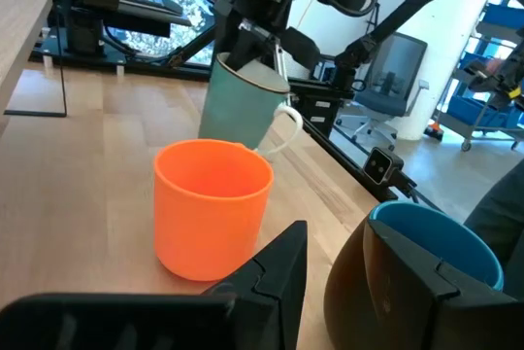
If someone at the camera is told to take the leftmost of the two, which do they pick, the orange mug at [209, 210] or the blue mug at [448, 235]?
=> the orange mug
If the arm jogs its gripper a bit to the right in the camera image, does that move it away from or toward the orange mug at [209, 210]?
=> away from
